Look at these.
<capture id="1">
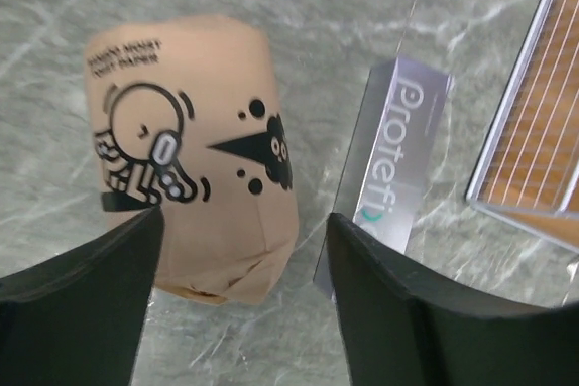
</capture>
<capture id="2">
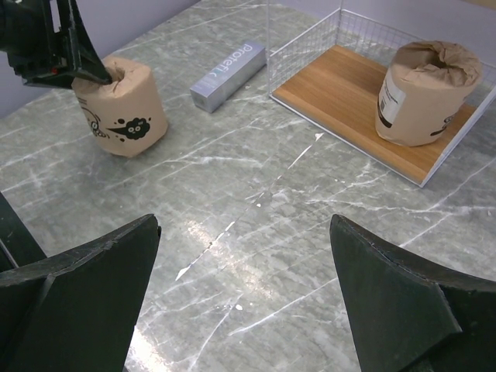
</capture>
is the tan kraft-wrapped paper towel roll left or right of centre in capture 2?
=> Left.
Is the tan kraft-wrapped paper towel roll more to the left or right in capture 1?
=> Left.
